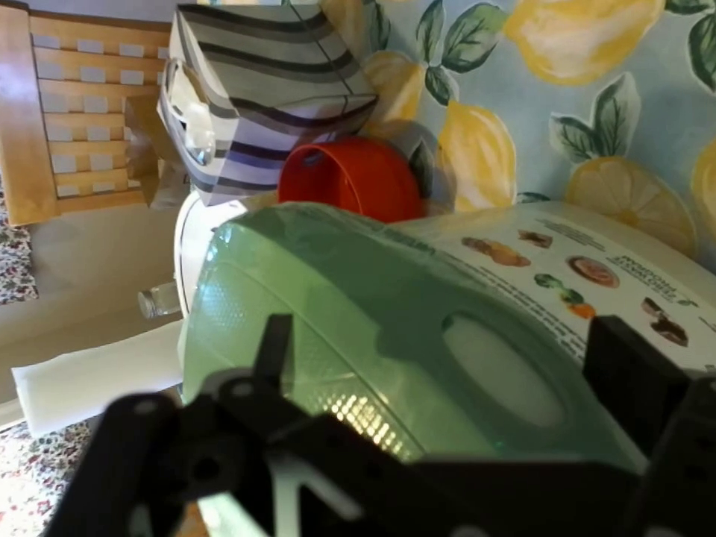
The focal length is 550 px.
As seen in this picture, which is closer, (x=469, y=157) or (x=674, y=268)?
(x=674, y=268)

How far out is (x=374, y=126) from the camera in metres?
0.45

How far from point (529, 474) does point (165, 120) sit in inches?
17.27

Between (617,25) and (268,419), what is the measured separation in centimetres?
29.4

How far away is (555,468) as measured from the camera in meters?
0.10

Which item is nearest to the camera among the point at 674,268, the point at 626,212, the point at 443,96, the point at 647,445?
the point at 647,445

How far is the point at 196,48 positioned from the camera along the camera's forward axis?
1.235 feet

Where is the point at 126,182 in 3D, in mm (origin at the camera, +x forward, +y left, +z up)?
(1035, 444, 165)

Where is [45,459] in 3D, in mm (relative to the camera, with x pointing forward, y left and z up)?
(1603, 933, -570)

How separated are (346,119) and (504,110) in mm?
127

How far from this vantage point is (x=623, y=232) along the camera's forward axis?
291 millimetres

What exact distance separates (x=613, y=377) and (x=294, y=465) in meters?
0.10

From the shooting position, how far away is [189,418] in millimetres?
111

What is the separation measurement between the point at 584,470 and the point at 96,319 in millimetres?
2251

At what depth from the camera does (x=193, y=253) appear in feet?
2.37

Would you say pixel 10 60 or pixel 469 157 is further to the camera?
pixel 10 60

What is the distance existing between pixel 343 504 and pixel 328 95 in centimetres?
36.4

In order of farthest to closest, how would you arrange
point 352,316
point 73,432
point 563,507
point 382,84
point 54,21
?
point 73,432 → point 54,21 → point 382,84 → point 352,316 → point 563,507

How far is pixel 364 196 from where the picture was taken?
0.39m

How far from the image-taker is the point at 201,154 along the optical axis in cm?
41.6

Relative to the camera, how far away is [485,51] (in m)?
0.36

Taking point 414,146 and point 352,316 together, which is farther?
point 414,146

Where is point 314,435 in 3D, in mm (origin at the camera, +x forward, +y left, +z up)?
(92, 7, -28)
